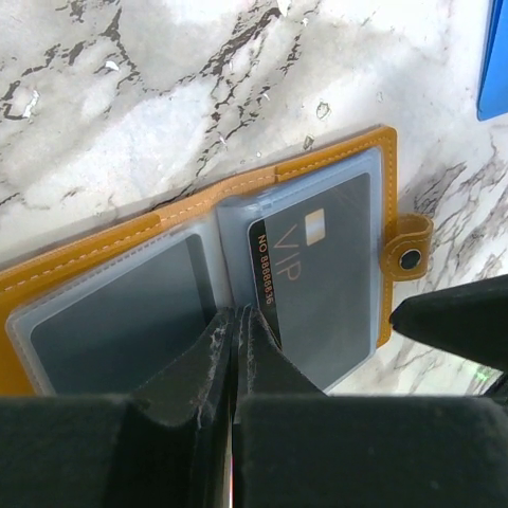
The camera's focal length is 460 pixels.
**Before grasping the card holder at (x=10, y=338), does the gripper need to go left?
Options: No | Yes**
Yes

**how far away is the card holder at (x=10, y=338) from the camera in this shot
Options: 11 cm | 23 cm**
11 cm

